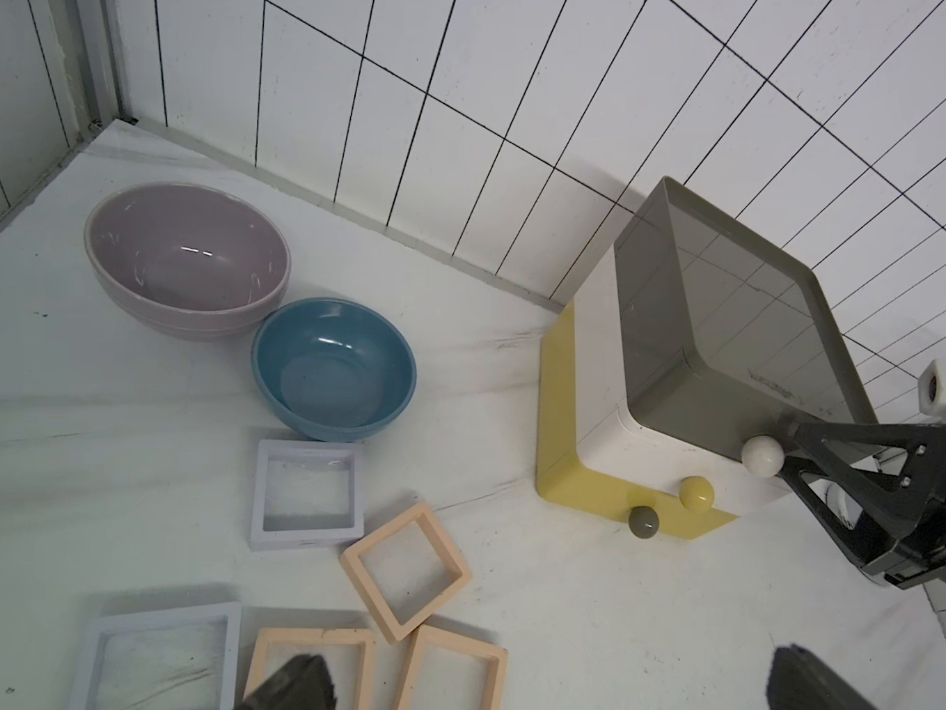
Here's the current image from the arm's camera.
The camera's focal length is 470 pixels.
What's the distance between the gripper's fingertips and the blue bowl seen at (x=333, y=368)? No need to be exact. -> 35 cm.
Tell the distance of the fingers tips to the white knob seen at (x=761, y=456). No need to be exact. -> 28 cm.
The brooch boxes seen at (x=407, y=570): how far in front of the fingers, along the direction the hand points? No need to be exact. -> 20 cm.
How far do I shift left or right to line up with the brooch boxes seen at (x=407, y=570)? No need to be exact. -> Left: 10 cm.
Is the yellow knob seen at (x=698, y=494) on the gripper's right or left side? -> Right.
How far must you still advance to be level with the yellow knob seen at (x=698, y=494)? No need to be exact. -> 25 cm.
